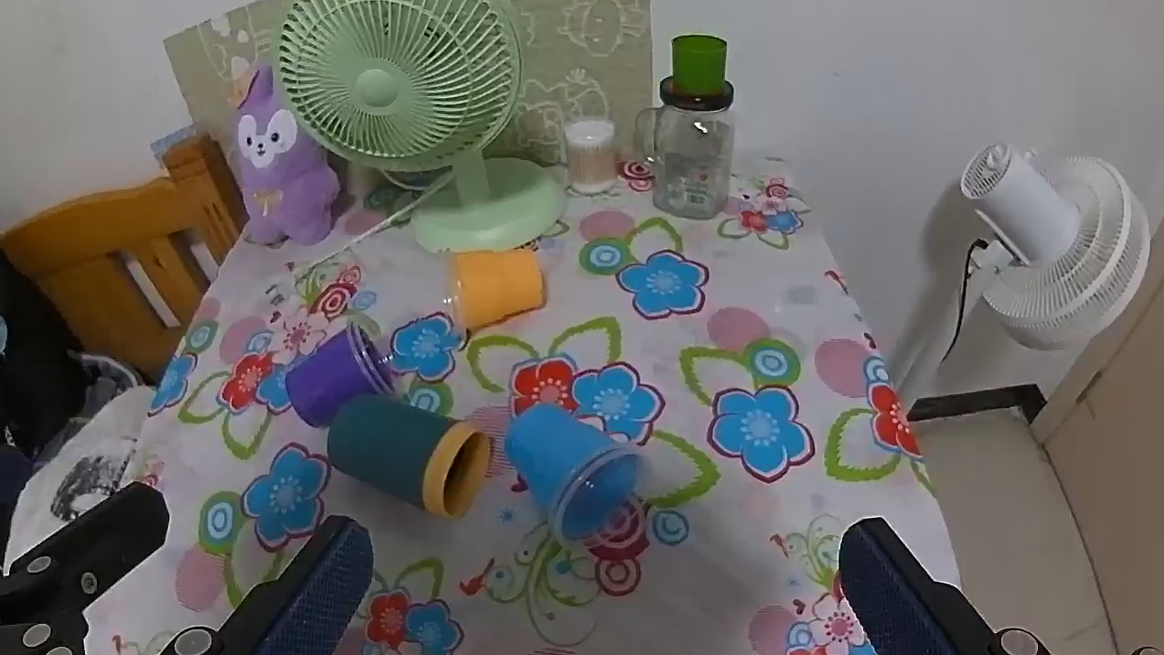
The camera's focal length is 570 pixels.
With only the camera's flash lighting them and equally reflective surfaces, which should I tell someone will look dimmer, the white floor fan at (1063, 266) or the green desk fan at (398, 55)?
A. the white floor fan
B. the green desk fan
A.
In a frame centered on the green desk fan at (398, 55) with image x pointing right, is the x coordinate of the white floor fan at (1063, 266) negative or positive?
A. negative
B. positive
B.
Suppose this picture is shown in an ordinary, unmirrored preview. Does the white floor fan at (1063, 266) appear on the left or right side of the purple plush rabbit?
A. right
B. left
A.
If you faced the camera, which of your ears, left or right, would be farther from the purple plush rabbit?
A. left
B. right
A.
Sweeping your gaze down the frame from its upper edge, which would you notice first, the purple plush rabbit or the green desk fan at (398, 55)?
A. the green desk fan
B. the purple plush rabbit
A.
